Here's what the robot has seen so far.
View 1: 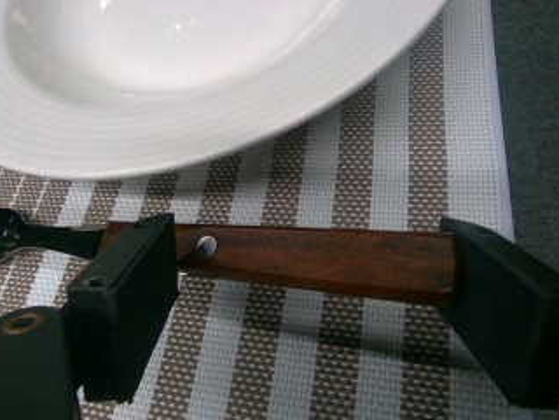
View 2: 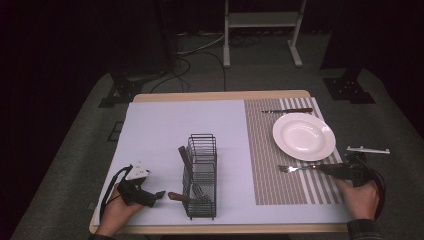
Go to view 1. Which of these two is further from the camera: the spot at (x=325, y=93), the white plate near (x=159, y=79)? The white plate near (x=159, y=79) is further away.
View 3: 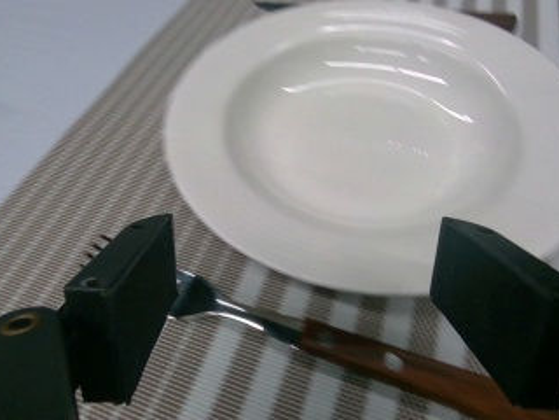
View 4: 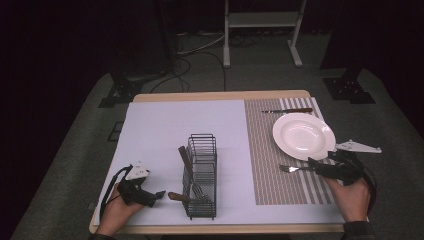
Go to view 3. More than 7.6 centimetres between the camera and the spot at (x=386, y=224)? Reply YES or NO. YES
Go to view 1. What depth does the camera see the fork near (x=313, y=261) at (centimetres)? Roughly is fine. About 8 centimetres.
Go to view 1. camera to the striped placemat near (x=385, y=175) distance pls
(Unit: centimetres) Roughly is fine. The camera is 12 centimetres from the striped placemat near (x=385, y=175).
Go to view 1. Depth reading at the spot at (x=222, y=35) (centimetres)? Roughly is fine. Somewhere near 16 centimetres.
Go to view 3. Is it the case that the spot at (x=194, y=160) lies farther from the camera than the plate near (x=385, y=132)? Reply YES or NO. NO
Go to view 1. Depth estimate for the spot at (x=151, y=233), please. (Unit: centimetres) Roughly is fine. 8 centimetres or so.
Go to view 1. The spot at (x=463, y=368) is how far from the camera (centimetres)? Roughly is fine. The depth is 10 centimetres.
